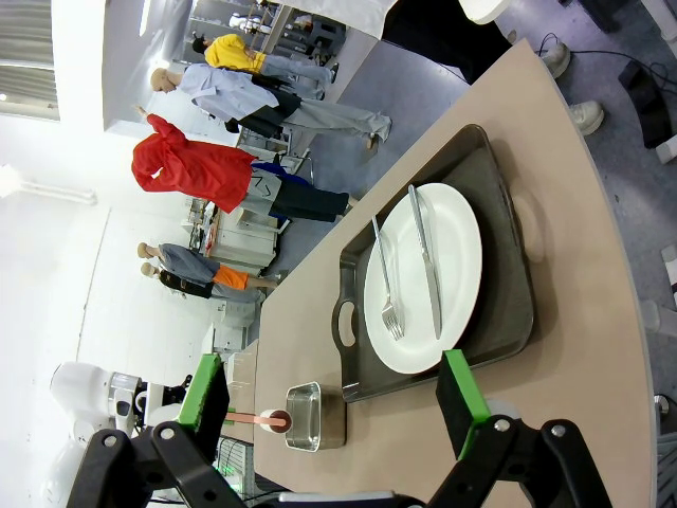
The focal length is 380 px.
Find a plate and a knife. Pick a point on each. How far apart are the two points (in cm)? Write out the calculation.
Plate: at (450, 222), depth ≈ 47.1 cm
Knife: at (434, 288), depth ≈ 47.3 cm
Gap across the image ≈ 8.5 cm
Depth gap = 47.3 - 47.1 = 0.2 cm
Total distance = √(gap across the image² + depth gap²) = √(8.5² + 0.2²) = 8.5 cm
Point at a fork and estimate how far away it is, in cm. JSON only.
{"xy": [388, 314], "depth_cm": 54.4}
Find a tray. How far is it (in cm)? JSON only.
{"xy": [497, 333], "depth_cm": 38.0}
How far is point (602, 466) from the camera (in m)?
0.234
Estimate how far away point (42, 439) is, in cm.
326.3
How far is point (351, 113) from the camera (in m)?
2.580
